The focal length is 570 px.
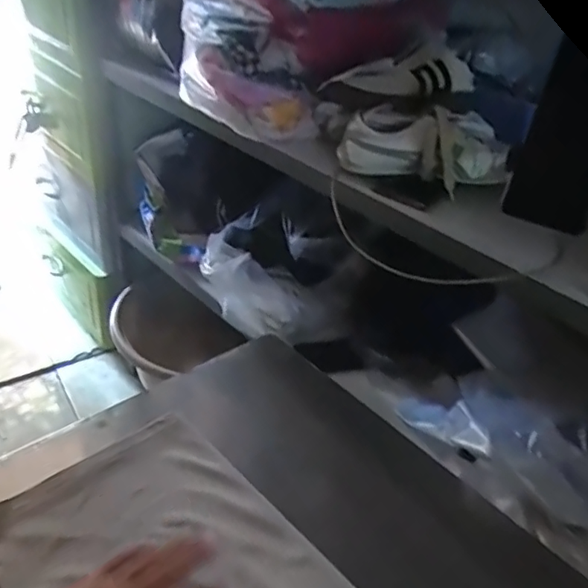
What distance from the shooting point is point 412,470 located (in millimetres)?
994

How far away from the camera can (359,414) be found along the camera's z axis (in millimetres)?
990

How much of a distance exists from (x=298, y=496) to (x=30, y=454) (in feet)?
1.482

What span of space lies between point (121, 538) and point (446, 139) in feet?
1.958

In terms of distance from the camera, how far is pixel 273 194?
1094 millimetres

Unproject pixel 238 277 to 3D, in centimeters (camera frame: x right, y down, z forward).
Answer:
(-9.9, -3.0, 101.9)

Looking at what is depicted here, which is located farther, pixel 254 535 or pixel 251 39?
pixel 251 39

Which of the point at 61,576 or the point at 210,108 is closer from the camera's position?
the point at 61,576

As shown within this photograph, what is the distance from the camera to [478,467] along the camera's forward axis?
74.4 cm

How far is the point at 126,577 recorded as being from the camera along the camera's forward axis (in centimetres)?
50.4

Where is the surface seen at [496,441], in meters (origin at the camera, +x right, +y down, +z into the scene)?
(0.258, 0.188, 0.730)

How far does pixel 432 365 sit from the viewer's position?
0.953 m

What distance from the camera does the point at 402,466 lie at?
0.996 metres

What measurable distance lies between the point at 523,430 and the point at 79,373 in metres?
1.367

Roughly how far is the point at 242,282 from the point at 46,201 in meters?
1.115

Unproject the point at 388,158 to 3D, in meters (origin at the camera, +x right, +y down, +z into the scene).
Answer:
(0.120, -0.171, 0.721)

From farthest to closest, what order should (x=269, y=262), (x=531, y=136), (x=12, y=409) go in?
(x=12, y=409) → (x=269, y=262) → (x=531, y=136)

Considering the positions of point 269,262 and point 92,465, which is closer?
point 92,465

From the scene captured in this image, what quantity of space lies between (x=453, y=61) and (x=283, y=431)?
63.4cm

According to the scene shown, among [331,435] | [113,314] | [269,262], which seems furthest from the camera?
[113,314]

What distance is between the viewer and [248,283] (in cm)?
103.4

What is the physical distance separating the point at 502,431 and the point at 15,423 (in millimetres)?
1263

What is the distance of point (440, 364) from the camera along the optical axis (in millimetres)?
947
